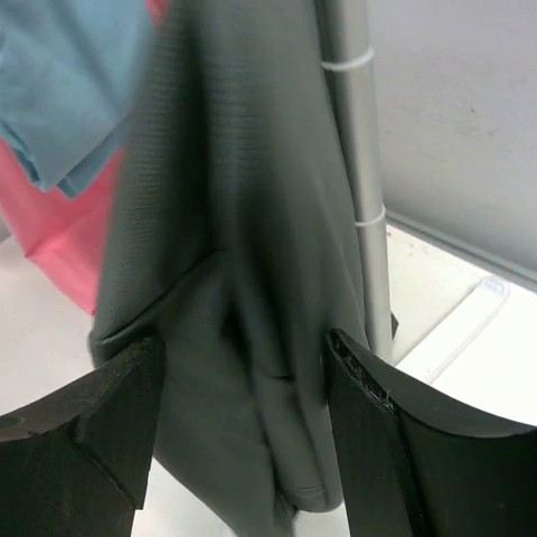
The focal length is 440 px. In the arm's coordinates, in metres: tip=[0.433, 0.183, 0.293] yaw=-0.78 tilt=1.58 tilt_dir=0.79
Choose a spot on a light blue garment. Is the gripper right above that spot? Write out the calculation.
Light blue garment: at (47, 72)
Going straight down, the gripper lands at: (242, 340)
Gap right in the picture ≈ -0.202 m
Gap up in the picture ≈ 0.353 m
Picture right, in the arm's axes = (cos(yaw), sin(yaw)) = (cos(-0.78), sin(-0.78)) = (0.711, -0.703)
Picture up, in the arm's axes = (-sin(yaw), cos(yaw)) = (0.703, 0.711)
Move = gap right × picture right + gap up × picture up = -0.202 × (0.711, -0.703) + 0.353 × (0.703, 0.711) = (0.105, 0.393) m
Goal = tip + move = (0.433, 0.183) + (0.105, 0.393) = (0.538, 0.576) m
Distance to move = √(0.105² + 0.393²) = 0.407 m
Lined up (within 0.02 m)? 0.407 ≥ 0.02, so no
